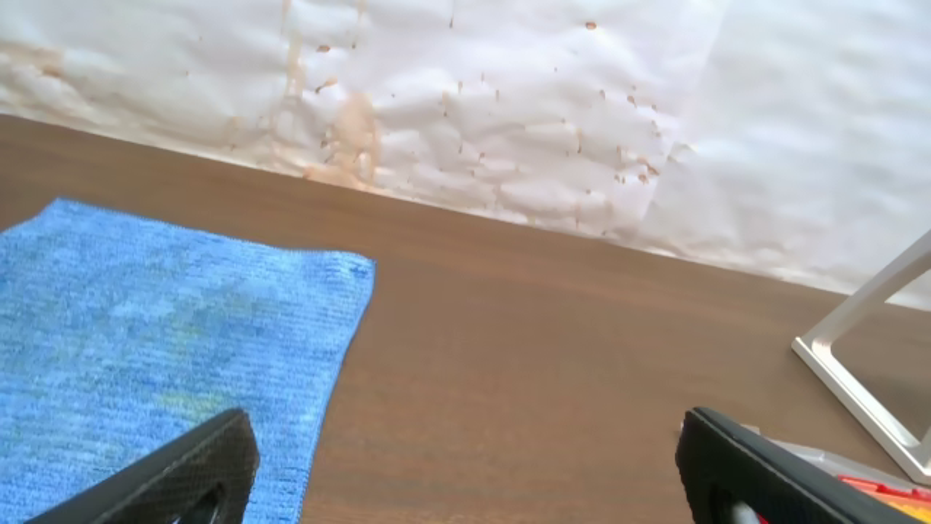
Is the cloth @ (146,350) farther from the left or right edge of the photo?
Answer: right
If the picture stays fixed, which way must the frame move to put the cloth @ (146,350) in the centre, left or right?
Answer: left
